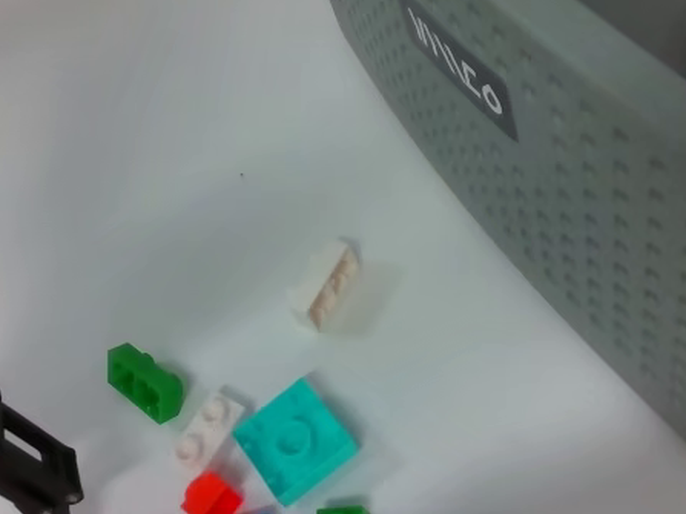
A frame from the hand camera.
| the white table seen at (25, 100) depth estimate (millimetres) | 456 |
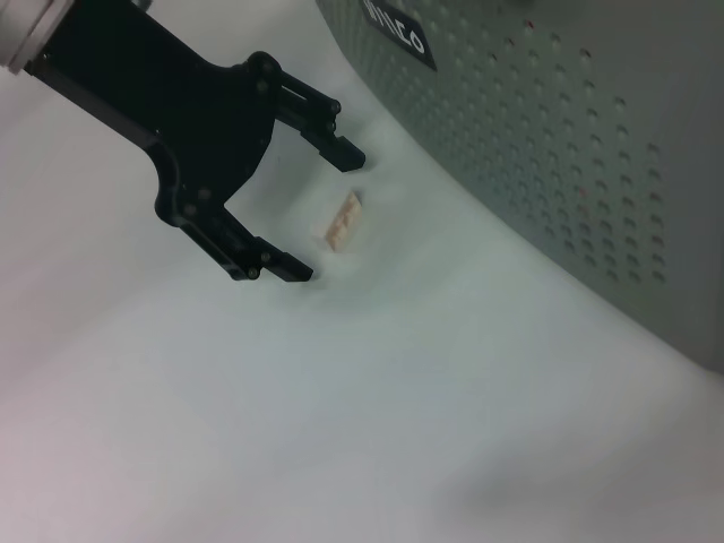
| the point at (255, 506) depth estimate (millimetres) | 295 |
